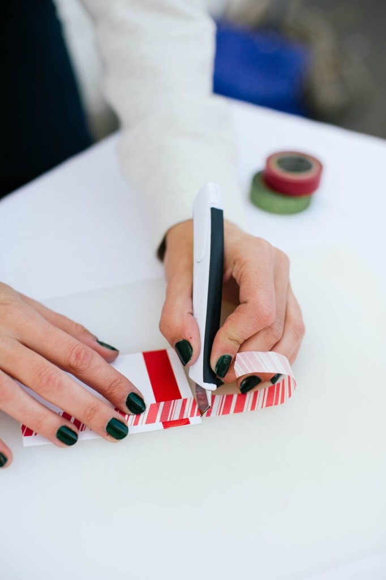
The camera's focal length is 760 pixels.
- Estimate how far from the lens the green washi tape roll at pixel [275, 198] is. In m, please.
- around 0.582 m
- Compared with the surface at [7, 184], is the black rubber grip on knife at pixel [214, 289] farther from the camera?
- no
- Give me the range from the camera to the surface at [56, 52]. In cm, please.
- around 64.8 cm
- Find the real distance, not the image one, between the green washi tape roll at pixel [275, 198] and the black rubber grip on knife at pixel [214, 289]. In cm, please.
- around 17.4 cm
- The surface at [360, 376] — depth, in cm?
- around 45.3 cm
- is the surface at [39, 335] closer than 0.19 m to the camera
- no
